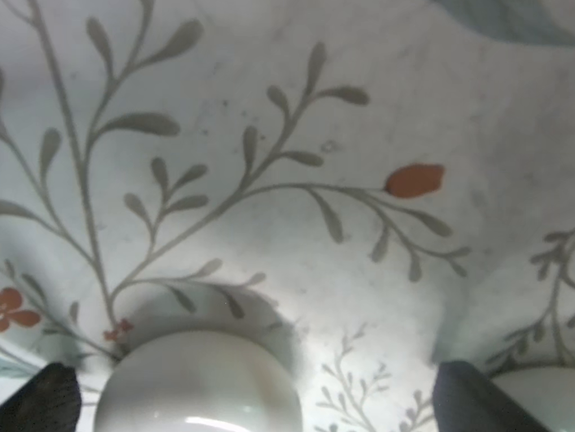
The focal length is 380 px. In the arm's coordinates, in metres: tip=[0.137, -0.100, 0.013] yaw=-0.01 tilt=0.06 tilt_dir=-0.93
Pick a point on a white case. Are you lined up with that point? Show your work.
White case: at (196, 414)
Spot straight below the gripper: (252, 381)
Gap right in the image ≈ -0.012 m
Gap up in the image ≈ 0.007 m (measured parallel to the ground, though from here the point appears below the landing spot)
Image right, in the arm's axes = (cos(yaw), sin(yaw)) = (cos(-0.01), sin(-0.01)) = (1.000, -0.010)
Image up, in the arm's axes = (-sin(yaw), cos(yaw)) = (0.010, 1.000)
Move = gap right · image right + gap up · image up = -0.012 · (1.000, -0.010) + 0.007 · (0.010, 1.000) = (-0.012, 0.007) m
New position = tip + move = (0.137, -0.100) + (-0.012, 0.007) = (0.125, -0.093) m
Length of the move = √((-0.012)² + 0.007²) = 0.014 m
Lined up (within 0.02 m)? 0.014 < 0.02, so yes
